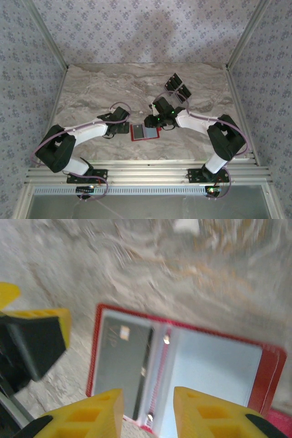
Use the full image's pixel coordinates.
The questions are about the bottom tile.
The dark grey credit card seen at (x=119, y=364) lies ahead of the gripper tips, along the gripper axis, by 3 inches.
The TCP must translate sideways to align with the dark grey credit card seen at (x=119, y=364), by 1 inch to the left.
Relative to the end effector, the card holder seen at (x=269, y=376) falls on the right.
